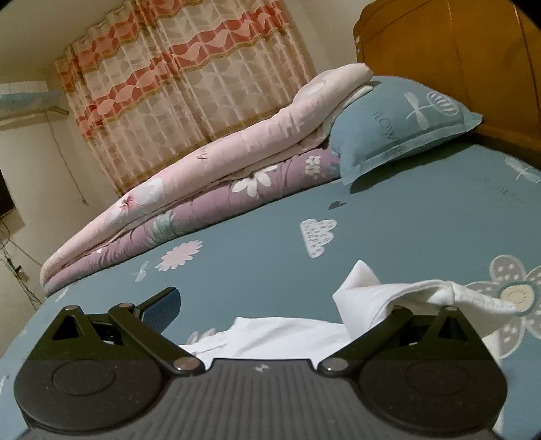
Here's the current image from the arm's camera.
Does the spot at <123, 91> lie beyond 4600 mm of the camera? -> No
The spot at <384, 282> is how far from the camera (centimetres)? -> 30.2
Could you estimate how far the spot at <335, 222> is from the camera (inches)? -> 19.1
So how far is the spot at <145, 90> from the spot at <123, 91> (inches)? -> 10.3
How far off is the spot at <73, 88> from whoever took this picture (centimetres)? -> 186.6
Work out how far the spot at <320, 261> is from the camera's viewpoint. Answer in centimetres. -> 40.4
